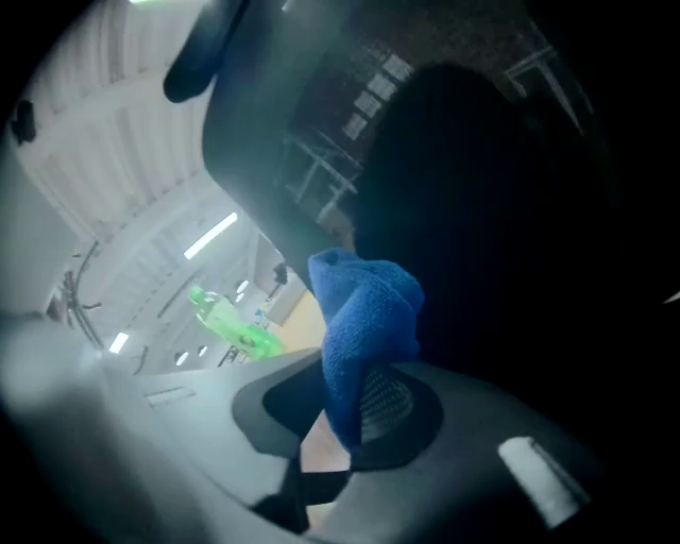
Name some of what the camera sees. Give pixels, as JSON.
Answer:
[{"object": "cloth", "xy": [361, 320]}]

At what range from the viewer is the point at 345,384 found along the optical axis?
3.21 inches

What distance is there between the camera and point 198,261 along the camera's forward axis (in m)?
2.972

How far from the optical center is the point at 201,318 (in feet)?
0.796

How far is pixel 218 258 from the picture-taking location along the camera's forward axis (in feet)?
11.731

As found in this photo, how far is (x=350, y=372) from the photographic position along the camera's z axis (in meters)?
0.082

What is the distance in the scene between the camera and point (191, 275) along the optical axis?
299.9 cm
